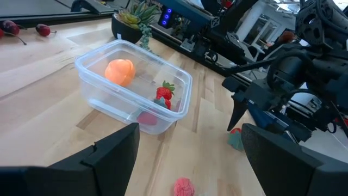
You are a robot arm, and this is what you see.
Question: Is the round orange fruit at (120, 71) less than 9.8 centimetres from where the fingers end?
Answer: no

